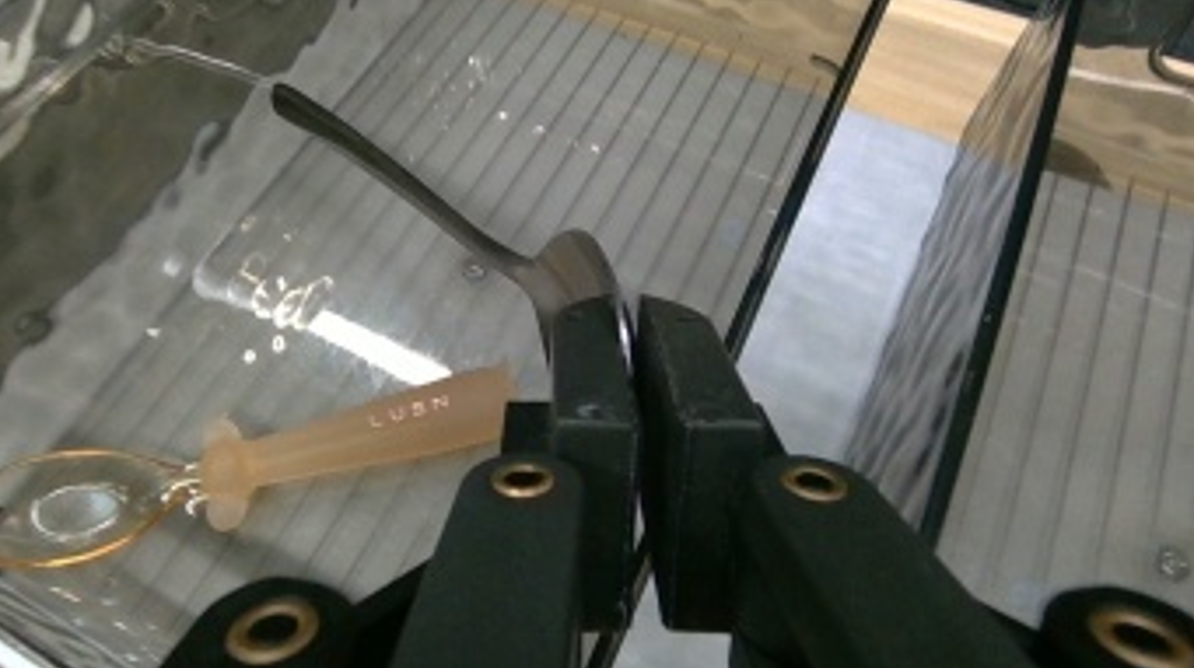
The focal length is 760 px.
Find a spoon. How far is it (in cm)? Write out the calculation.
Location: (68, 501)
Opposite edges: (230, 421), (247, 510)
Size in the image = sqrt((247 - 230)**2 + (510 - 421)**2) = 91 px
Actual size ~ 2.2 cm
Depth = focal length * actual size / size in the image = 760 * 2.2 / 91 = 18.4 cm
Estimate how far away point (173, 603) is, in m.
0.178
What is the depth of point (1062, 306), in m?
0.211
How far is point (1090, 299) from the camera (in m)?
0.212
